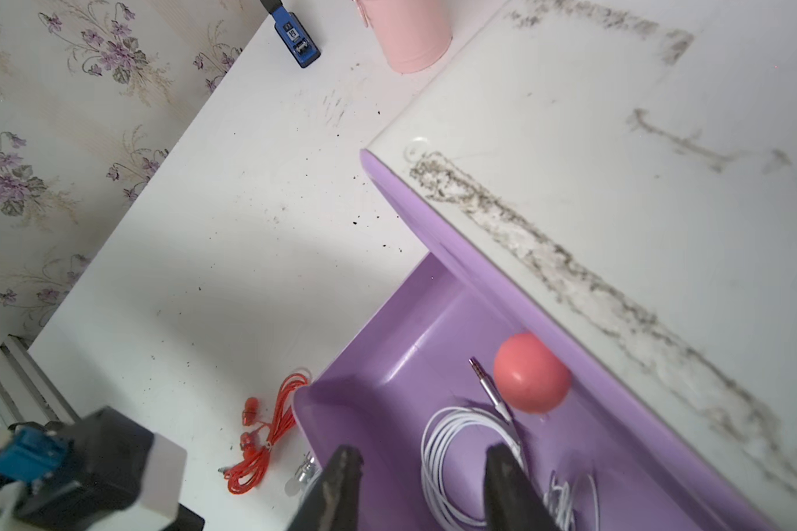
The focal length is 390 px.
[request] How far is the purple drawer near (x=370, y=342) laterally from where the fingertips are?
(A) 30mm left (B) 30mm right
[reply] (A)
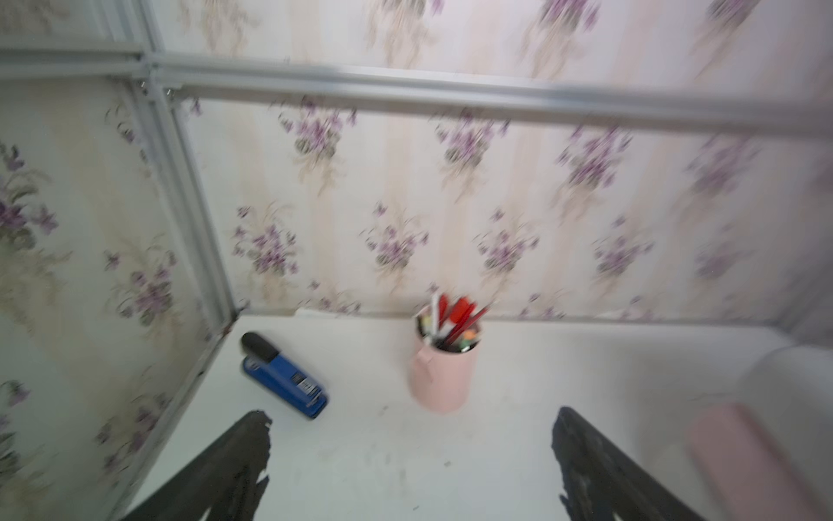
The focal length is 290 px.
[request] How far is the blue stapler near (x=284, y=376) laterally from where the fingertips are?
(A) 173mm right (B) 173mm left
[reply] (B)
